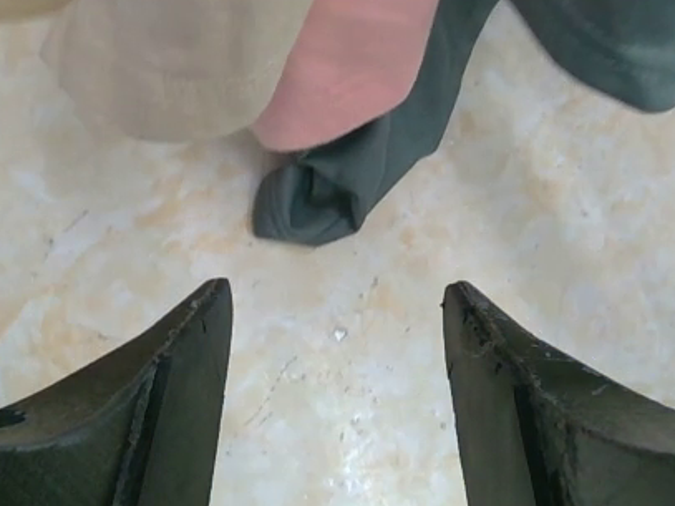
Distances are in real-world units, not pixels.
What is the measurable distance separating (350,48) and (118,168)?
8.64 inches

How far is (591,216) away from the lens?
20.34 inches

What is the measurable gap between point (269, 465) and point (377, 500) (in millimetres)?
70

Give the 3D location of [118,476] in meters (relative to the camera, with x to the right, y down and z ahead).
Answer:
(-0.025, 0.026, 0.076)

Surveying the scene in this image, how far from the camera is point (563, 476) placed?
0.239ft

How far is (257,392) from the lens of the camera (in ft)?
1.262

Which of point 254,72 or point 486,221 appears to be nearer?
point 254,72

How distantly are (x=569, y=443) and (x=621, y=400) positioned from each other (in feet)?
0.060

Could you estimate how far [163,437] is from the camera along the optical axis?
3.73 inches

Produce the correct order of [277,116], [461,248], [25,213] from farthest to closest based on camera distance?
1. [461,248]
2. [25,213]
3. [277,116]

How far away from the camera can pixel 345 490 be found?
0.390m

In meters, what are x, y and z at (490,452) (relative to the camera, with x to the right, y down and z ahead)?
(0.025, 0.032, 0.108)

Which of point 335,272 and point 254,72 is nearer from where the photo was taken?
point 254,72

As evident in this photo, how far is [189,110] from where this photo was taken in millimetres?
184

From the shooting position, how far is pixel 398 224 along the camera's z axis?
0.449 meters

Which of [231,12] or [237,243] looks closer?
[231,12]

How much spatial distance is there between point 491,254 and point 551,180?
9.2cm

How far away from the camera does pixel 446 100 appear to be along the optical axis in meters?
0.442

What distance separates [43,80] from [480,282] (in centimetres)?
31.5

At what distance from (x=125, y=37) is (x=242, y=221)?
0.238 metres

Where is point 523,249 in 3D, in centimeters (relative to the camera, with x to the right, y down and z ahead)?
(13.8, -0.3, 48.3)

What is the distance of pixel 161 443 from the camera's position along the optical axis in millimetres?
94

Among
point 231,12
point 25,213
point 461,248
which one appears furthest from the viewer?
point 461,248
